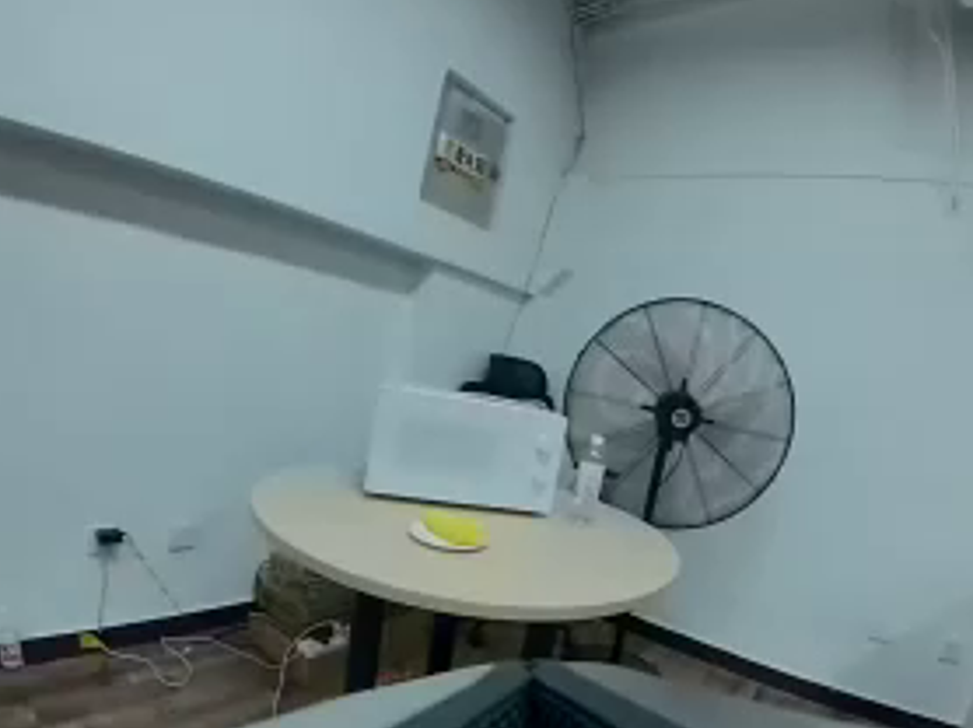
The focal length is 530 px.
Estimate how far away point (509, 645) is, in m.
2.02
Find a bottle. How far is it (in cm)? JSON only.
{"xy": [593, 460], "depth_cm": 127.7}
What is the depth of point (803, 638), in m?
1.86
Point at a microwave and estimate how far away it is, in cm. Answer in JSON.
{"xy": [446, 449], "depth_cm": 121.3}
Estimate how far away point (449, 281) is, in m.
2.22
